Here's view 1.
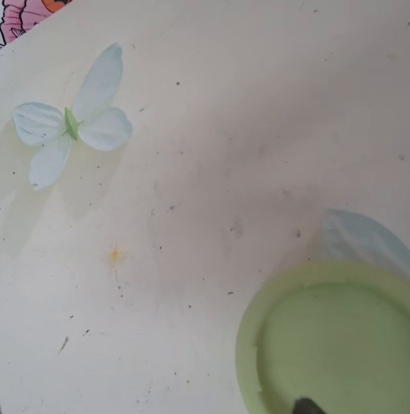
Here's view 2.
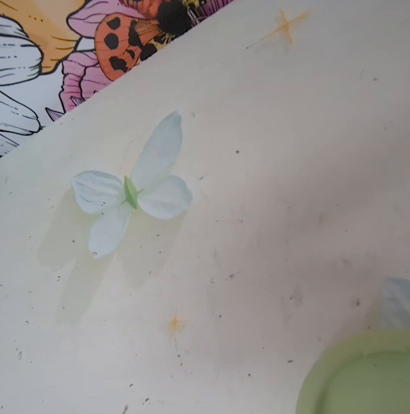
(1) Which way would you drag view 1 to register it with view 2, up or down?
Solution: Down
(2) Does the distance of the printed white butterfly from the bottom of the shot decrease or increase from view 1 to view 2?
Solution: Decrease
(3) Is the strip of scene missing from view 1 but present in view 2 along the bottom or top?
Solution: Top
